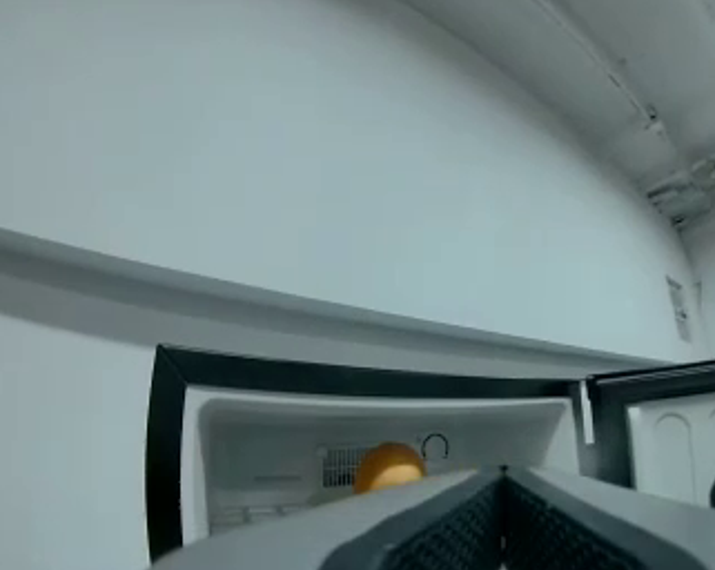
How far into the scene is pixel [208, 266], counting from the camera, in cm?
95.3 cm
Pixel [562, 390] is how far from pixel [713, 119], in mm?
3222 mm
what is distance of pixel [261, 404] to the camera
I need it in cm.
23.7 cm
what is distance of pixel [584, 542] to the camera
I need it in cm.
5.2 cm
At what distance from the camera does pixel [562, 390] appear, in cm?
33.7 cm
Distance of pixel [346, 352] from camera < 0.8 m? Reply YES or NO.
NO
